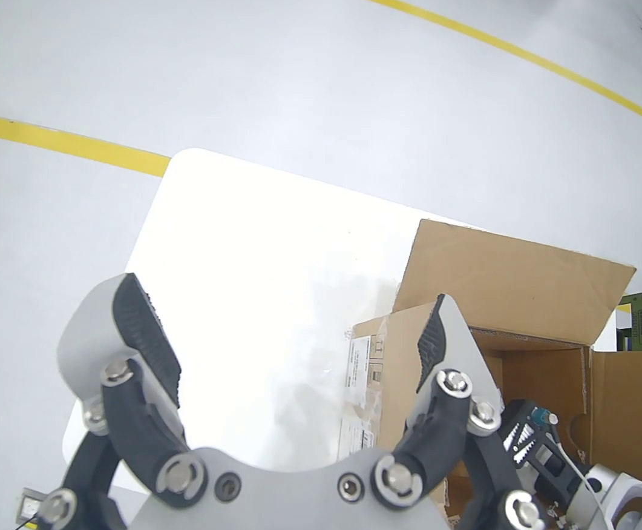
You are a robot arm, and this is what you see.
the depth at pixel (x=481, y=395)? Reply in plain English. Along the camera's viewing axis, pixel (x=481, y=395) is 3.5 in out.
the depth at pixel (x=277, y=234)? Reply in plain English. Along the camera's viewing axis, pixel (x=277, y=234) is 21.4 in out.
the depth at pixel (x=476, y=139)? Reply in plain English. Along the camera's viewing axis, pixel (x=476, y=139) is 63.5 in out.
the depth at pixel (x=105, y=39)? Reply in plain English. Along the camera's viewing axis, pixel (x=105, y=39) is 53.1 in out.
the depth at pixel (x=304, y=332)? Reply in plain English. Along the camera's viewing axis, pixel (x=304, y=332) is 19.7 in out.
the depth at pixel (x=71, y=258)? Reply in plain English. Along the camera's viewing axis, pixel (x=71, y=258) is 40.3 in out.
